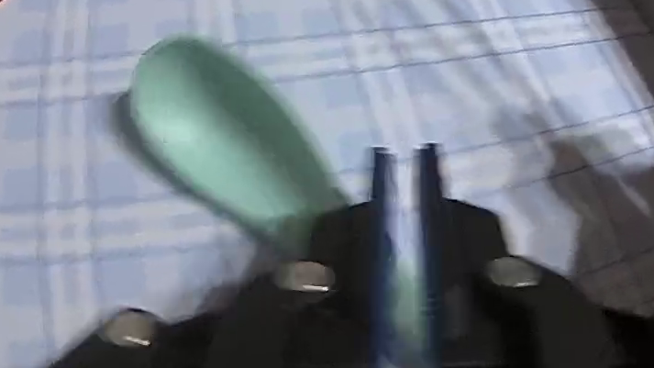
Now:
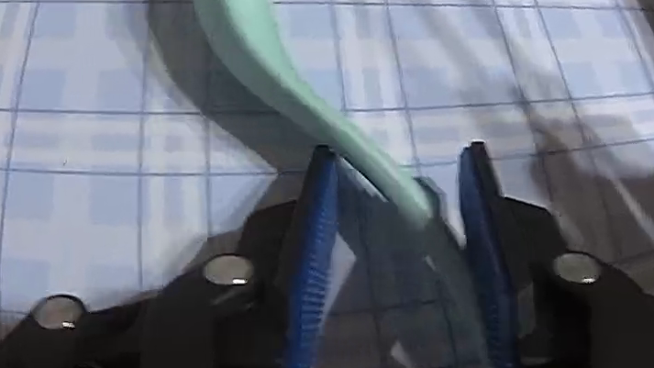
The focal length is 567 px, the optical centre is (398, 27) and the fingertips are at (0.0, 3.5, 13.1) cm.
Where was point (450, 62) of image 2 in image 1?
[464, 110]
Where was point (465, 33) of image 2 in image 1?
[472, 83]
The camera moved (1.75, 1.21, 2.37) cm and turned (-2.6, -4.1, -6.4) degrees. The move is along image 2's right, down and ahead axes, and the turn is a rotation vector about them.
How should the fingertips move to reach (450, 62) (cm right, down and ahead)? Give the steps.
In image 1: (464, 110)
Lens distortion: small
Without the rotation = (464, 110) rotated by (2.6, 4.1, 6.4) degrees = (497, 94)
Shift in x = 497 - 450 = 47 px
Pixels from centre = 497 - 398 = 99 px
Depth = (focal length · move right - pixels from centre · move ahead) / shift = (567 · 1.75 - 99 · 2.37) / 47 = (992.25 - 234.63) / 47 = 757.62 / 47 = 16.1 cm
Right of the camera = (x - centre x) · depth / focal length = (450 - 398) · 16.1 / 567 = 1.5 cm
Down from the camera = (y - centre y) · depth / focal length = (62 - 27) · 16.1 / 567 = 1.0 cm
Offset = (right, down, depth) - fingertips = (1.5, 1.0, 16.1) - (0.0, 3.5, 13.1) = (1.5, -2.5, 3.0) cm
Between the fingers? no
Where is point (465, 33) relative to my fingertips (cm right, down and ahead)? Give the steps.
In image 1: (472, 83)
Lens distortion: small
Without the rotation = (472, 83) rotated by (2.6, 4.1, 6.4) degrees = (508, 68)
Shift in x = 508 - 465 = 43 px
Pixels from centre = 508 - 398 = 110 px
Depth = (focal length · move right - pixels from centre · move ahead) / shift = (567 · 1.75 - 110 · 2.37) / 43 = (992.25 - 260.7) / 43 = 731.55 / 43 = 17.0 cm
Right of the camera = (x - centre x) · depth / focal length = (465 - 398) · 17.0 / 567 = 2.0 cm
Down from the camera = (y - centre y) · depth / focal length = (33 - 27) · 17.0 / 567 = 0.2 cm
Offset = (right, down, depth) - fingertips = (2.0, 0.2, 17.0) - (0.0, 3.5, 13.1) = (2.0, -3.3, 3.9) cm
Between the fingers? no
